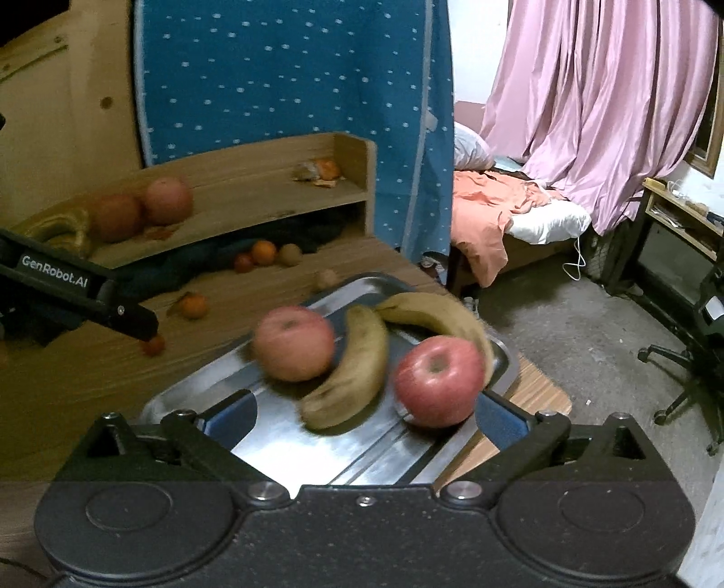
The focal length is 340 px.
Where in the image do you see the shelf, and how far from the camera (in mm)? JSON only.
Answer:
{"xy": [253, 190], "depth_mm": 454}

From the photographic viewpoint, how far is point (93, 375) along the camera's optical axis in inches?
10.57

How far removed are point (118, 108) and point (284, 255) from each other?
32.6 centimetres

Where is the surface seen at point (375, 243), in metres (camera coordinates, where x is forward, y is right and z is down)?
(0.479, 0.015, -0.096)

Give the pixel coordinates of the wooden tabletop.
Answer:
[68,380]

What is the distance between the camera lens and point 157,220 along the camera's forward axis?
14.35 inches

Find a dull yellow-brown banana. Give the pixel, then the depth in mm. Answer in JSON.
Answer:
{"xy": [350, 376], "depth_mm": 254}

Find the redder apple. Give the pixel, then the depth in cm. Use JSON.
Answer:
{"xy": [438, 380], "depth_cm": 22.5}

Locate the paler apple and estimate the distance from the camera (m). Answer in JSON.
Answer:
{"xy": [293, 343], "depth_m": 0.256}

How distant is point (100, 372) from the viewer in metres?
0.27

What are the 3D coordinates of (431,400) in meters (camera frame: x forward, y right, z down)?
(0.222, 0.045, 0.061)

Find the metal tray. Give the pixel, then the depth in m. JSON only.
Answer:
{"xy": [272, 445], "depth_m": 0.238}

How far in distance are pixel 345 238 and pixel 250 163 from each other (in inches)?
7.20

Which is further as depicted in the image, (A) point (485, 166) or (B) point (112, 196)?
(A) point (485, 166)

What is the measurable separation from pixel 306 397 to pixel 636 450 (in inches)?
8.76

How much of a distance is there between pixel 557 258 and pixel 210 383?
204.2 centimetres

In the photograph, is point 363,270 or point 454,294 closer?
point 363,270

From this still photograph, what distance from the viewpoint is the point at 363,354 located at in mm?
268

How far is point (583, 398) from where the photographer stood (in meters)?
1.13

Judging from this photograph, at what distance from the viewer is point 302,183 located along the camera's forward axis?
18.67 inches

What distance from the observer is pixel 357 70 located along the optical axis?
42.0 centimetres

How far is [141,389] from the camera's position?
0.869 feet

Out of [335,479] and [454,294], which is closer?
[335,479]
